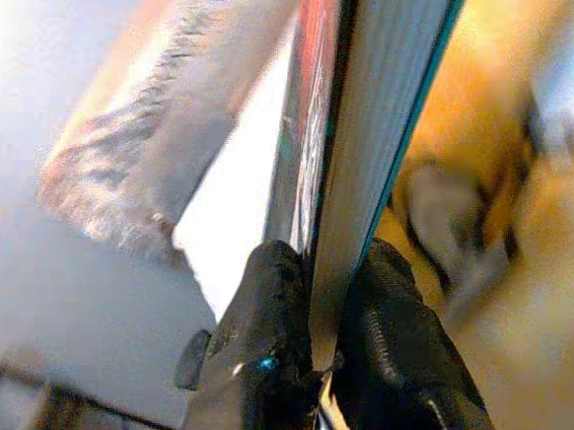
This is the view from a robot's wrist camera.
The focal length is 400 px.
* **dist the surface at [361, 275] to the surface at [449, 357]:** 2.0 centimetres
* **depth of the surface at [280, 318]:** 6.3 centimetres
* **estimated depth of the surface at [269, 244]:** 8.4 centimetres
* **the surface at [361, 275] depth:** 7.2 centimetres
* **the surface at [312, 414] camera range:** 6.4 centimetres
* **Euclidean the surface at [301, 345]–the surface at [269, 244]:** 2.7 centimetres
